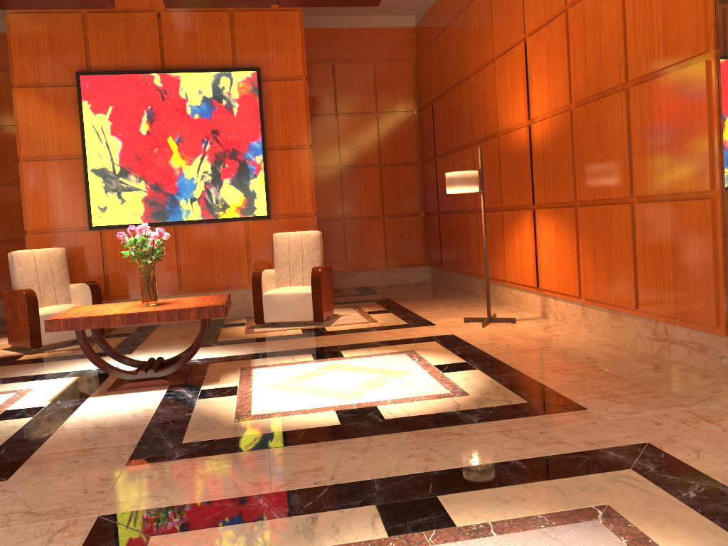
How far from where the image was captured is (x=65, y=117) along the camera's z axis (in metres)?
6.96

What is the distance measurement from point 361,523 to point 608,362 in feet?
8.48

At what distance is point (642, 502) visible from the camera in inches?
87.5

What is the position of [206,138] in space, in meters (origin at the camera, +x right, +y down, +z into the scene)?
(-1.79, -1.24, 7.15)

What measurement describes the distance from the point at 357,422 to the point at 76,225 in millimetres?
5024

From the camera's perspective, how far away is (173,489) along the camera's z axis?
2.59 m

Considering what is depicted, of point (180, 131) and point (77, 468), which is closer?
point (77, 468)

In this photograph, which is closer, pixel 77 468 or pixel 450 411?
pixel 77 468

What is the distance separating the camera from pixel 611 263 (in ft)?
15.6

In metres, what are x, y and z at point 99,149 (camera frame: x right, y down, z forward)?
(-2.92, -1.09, 6.97)

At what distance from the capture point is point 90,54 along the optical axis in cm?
698

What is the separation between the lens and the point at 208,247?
7262mm

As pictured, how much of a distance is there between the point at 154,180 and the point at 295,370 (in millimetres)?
3546

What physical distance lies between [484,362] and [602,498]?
216 cm

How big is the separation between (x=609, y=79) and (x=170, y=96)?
4.69 metres

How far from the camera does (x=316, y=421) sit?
3360mm

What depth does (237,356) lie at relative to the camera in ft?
17.0

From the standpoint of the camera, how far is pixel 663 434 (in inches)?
112

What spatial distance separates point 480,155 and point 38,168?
4.78m

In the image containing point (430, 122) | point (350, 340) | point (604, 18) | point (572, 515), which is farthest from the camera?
point (430, 122)

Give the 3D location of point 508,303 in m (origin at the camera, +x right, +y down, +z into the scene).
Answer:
(1.59, 0.62, 6.93)

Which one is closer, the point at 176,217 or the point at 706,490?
the point at 706,490

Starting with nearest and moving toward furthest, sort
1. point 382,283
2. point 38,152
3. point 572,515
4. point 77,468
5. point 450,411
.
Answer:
point 572,515 < point 77,468 < point 450,411 < point 38,152 < point 382,283
